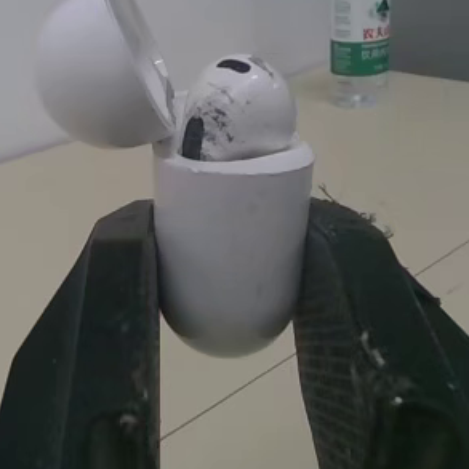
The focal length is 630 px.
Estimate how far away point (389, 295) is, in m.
0.068
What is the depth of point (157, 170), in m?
0.081
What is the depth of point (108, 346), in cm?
6.4
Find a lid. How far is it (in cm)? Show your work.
Position in the image: (104, 90)
Edge pixels: (41, 100), (157, 48)
Apparent size = √((157 − 41)² + (100 − 48)²) = 127 px
Actual size ≈ 1.6 cm
Distance = focal length × actual size / apparent size = 630 × 1.6 / 127 = 7.9 cm
